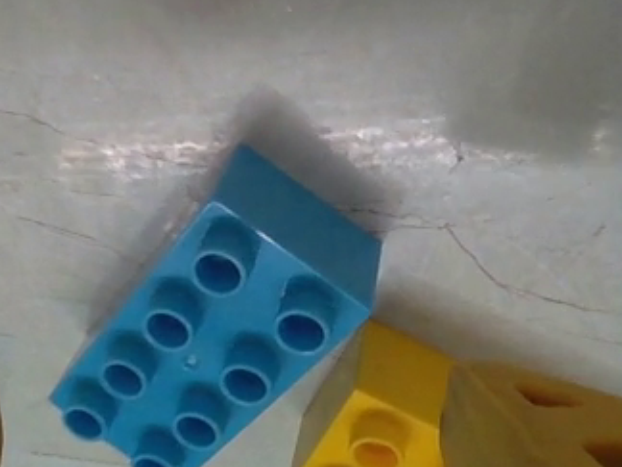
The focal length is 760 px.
The way the blue lego at x=215, y=341 must go, vertically in the frame, to land at the yellow lego at x=379, y=456 is down.
Moving the blue lego at x=215, y=341 over to the yellow lego at x=379, y=456 requires a horizontal shift in the frame to the right.
